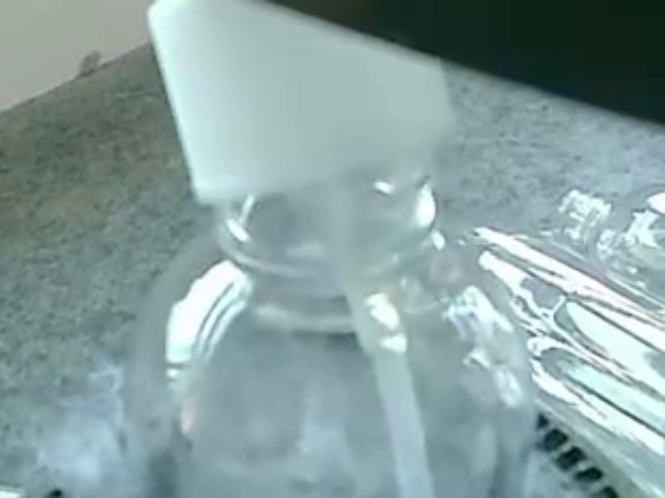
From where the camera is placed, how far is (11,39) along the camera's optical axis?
18.32 inches

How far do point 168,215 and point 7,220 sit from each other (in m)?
0.074

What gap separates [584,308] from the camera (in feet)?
1.004

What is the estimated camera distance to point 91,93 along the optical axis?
0.486 metres

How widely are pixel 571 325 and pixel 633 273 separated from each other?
0.031 m

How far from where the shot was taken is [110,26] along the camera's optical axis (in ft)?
1.625

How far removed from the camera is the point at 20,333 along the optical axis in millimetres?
339

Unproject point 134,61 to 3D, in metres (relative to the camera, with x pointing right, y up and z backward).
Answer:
(-0.105, 0.099, -0.508)

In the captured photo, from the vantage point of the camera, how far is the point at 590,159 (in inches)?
14.56

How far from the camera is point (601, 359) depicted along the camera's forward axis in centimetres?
28.7

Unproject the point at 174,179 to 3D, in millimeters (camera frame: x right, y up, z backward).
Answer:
(-67, 30, -408)

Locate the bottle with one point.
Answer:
(288, 393)

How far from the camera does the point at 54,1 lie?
0.472 metres

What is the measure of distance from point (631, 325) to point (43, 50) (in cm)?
31.9
